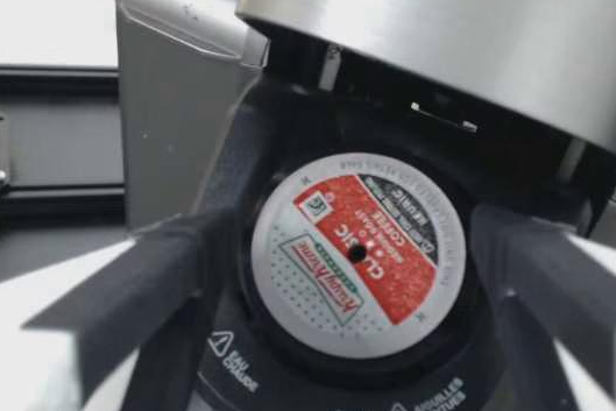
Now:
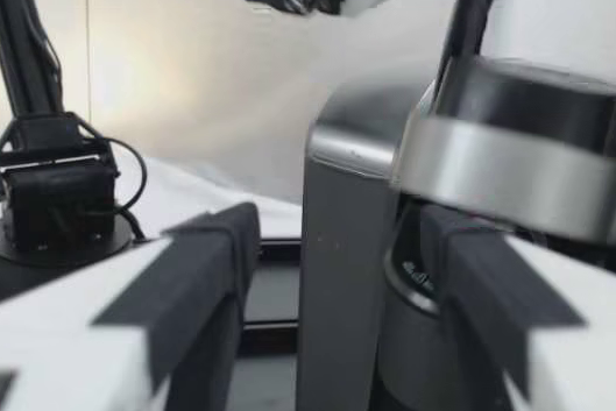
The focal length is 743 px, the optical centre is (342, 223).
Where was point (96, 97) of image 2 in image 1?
out of view
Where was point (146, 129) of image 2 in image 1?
out of view
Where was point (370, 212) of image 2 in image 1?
[217, 109]
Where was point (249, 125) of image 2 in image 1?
out of view
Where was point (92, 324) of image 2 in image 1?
on the gripper
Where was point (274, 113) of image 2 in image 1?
out of view
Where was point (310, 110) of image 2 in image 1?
out of view
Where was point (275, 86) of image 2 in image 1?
out of view
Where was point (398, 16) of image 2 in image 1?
out of view
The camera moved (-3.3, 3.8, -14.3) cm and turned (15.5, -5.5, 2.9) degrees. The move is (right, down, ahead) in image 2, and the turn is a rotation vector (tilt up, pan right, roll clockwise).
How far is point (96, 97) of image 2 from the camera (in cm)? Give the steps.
In image 1: out of view, so can't triangulate
Depth by eye ~ 103.3 cm
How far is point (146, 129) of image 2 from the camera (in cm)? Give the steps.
In image 1: out of view, so can't triangulate
Depth by eye ~ 103.8 cm
